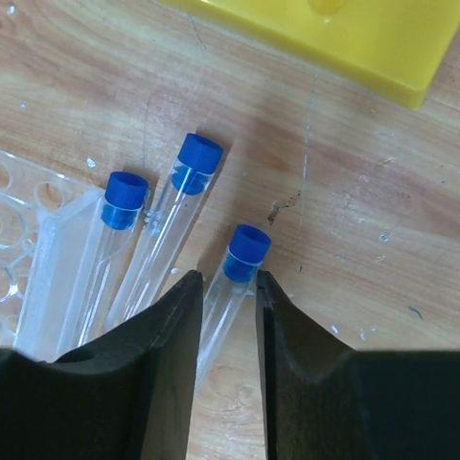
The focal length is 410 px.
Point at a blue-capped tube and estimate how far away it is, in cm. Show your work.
Position in the image: (169, 220)
Opposite edges: (144, 228), (180, 246)
Size in the image = √((180 - 144)² + (246 - 228)²) = 40 px
Actual size ≈ 1.4 cm
Distance = focal length · actual size / size in the image = 410 · 1.4 / 40 = 14.3 cm
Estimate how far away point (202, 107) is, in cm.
13.2
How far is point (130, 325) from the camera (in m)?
0.094
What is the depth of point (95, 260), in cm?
14.8
